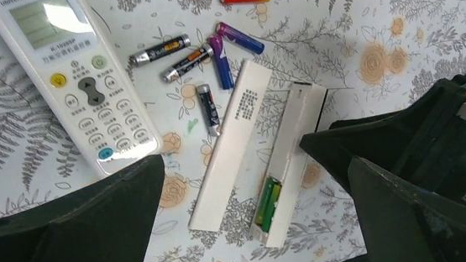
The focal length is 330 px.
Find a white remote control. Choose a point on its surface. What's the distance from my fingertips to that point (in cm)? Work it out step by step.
Where the fingertips would meet: pixel (256, 165), depth ≈ 14.9 cm
White remote control: pixel (46, 22), depth ≈ 18.4 cm
Forward = object depth - fingertip depth = 18.4 - 14.9 = 3.5 cm
Right of the fingertips ≈ -11.9 cm
Down from the fingertips ≈ -7.7 cm
Distance = √(forward² + right² + down²) = √(3.5² + (-11.9)² + (-7.7)²) = 14.6 cm
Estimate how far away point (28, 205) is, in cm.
21.5
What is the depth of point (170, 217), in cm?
26.9
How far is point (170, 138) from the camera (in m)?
0.257
